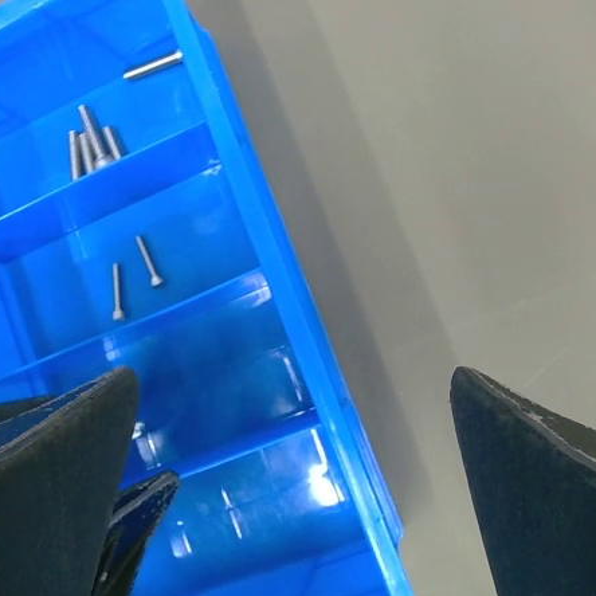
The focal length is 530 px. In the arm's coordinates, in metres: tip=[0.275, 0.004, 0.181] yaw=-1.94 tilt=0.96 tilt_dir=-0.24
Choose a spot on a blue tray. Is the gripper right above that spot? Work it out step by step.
Blue tray: pixel (281, 529)
Spot straight below the gripper: (333, 364)
Gap right in the image ~ -0.041 m
Gap up in the image ~ -0.103 m
Image right, in the arm's axes = (cos(yaw), sin(yaw)) = (cos(-1.94), sin(-1.94)) = (-0.361, -0.933)
Image up, in the arm's axes = (-sin(yaw), cos(yaw)) = (0.933, -0.361)
Move = gap right * image right + gap up * image up = -0.041 * (-0.361, -0.933) + (-0.103) * (0.933, -0.361) = (-0.081, 0.075) m
New position = tip + move = (0.275, 0.004) + (-0.081, 0.075) = (0.194, 0.079) m
Length of the move = sqrt((-0.081)**2 + 0.075**2) = 0.110 m
Lined up (within 0.02 m)? 0.110 >= 0.02, so no
